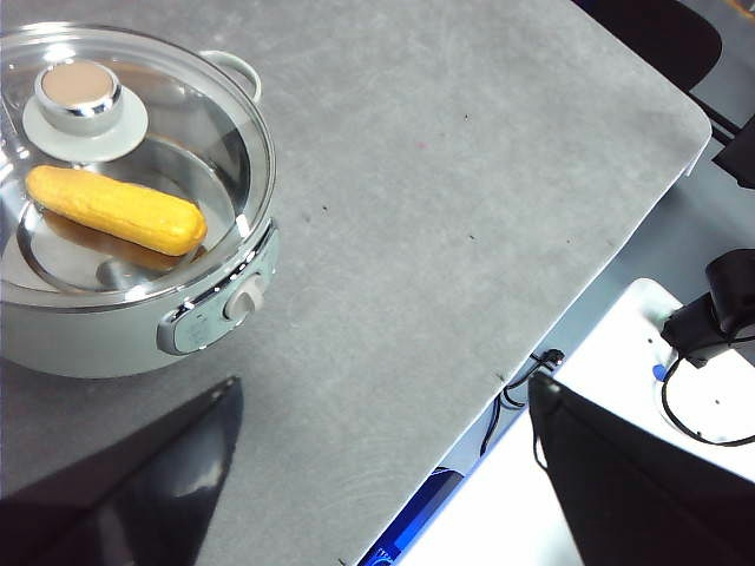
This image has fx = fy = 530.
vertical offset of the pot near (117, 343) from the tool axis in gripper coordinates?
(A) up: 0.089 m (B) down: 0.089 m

B

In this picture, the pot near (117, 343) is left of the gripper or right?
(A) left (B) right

A

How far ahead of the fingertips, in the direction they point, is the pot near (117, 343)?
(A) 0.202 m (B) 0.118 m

A

